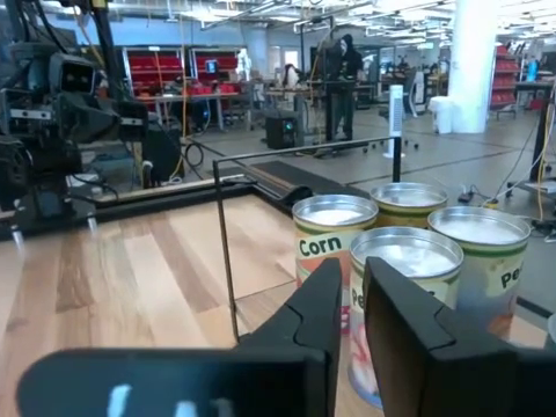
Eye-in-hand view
<question>Which sits further from the lens, the spot at pixel x=42, y=244 or the spot at pixel x=265, y=38?</question>
<answer>The spot at pixel x=265, y=38</answer>
<question>How far back from the lens is the spot at pixel x=504, y=101?</question>
<answer>504 cm</answer>
<question>What's the range from the camera to the spot at pixel x=240, y=272?</question>
<answer>49 cm</answer>
